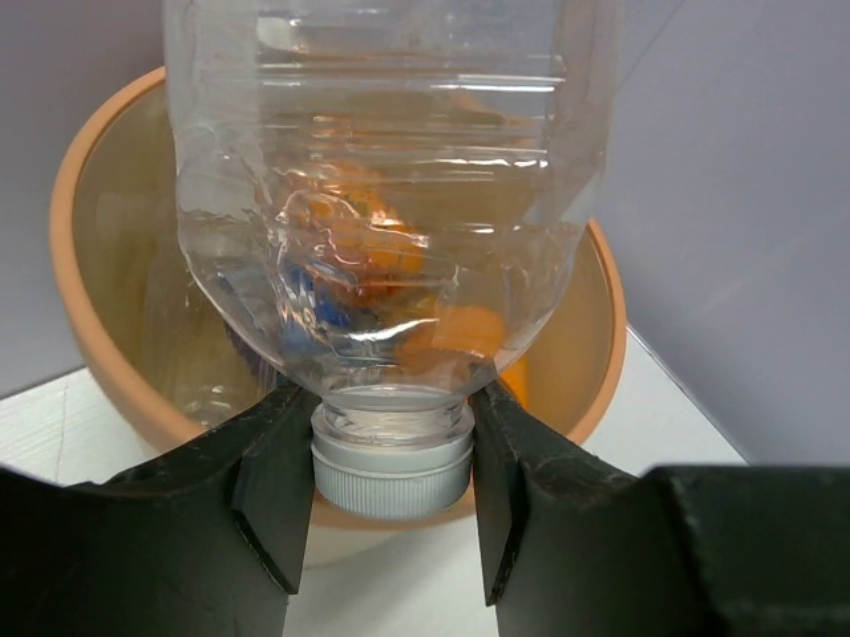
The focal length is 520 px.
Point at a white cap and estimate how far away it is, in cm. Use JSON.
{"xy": [369, 481], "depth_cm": 10.6}
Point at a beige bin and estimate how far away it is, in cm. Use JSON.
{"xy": [120, 162], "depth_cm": 20.4}
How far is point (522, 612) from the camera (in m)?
0.076
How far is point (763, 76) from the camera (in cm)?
47.6
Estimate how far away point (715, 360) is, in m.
0.611
